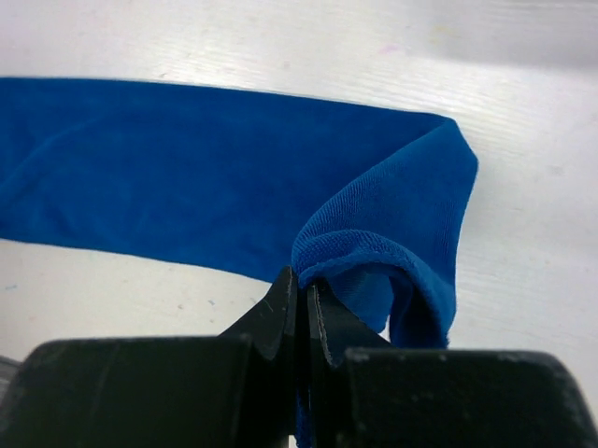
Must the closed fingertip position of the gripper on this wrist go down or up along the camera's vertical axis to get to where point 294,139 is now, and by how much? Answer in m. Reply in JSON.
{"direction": "up", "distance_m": 0.087}

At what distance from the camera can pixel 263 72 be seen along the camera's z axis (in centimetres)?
27.6

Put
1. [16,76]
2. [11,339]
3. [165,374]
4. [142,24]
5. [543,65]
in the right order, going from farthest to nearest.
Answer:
[11,339]
[16,76]
[142,24]
[543,65]
[165,374]

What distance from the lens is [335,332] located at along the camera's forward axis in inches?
3.15

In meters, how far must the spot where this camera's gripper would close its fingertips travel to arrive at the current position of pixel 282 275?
0.022

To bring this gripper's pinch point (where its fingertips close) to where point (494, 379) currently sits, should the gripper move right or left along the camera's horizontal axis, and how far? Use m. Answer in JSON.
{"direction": "right", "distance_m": 0.018}

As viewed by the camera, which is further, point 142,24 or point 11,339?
point 11,339

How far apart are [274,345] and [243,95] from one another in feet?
0.818

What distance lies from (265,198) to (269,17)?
134 mm

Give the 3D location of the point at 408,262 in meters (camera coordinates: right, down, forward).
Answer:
(0.040, 0.013, 0.145)

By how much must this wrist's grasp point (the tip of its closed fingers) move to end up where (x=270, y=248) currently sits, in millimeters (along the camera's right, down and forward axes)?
(-28, -2, 152)

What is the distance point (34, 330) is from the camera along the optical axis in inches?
14.56

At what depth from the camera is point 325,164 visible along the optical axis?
11.08 inches

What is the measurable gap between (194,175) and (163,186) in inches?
1.15

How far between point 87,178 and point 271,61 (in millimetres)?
187

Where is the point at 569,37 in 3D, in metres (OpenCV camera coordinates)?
(0.172, -0.126, 0.237)

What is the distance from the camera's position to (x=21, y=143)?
31.8cm

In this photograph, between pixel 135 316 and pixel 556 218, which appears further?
pixel 135 316

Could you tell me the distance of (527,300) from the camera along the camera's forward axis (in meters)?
0.279

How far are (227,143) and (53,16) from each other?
17.8 centimetres

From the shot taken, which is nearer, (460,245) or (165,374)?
(165,374)

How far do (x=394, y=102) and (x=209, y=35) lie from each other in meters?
0.149

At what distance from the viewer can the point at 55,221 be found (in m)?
0.332

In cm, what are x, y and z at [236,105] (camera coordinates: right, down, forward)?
(-5.4, -9.7, 28.4)

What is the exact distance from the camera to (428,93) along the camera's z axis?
10.22 inches

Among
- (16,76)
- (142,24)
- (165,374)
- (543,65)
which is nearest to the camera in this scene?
(165,374)

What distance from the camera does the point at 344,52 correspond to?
0.864 ft
